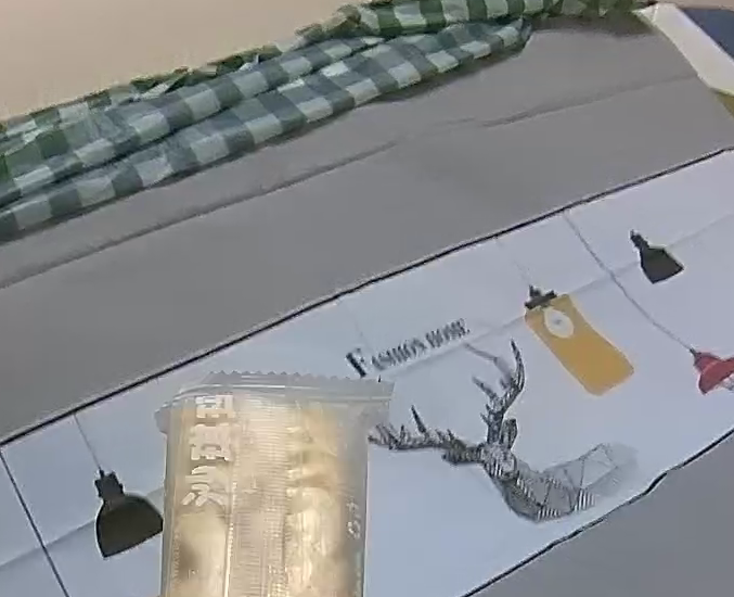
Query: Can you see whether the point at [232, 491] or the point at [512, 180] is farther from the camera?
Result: the point at [512, 180]
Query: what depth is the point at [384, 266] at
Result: roughly 77.8 centimeters
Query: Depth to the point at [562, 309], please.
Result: roughly 79.6 centimeters
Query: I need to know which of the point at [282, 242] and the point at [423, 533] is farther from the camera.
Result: the point at [282, 242]
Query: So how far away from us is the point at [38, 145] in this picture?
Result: roughly 69.3 centimeters
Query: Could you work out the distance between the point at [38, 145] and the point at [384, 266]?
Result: roughly 34.3 centimeters
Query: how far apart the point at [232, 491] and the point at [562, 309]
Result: roughly 69.4 centimeters
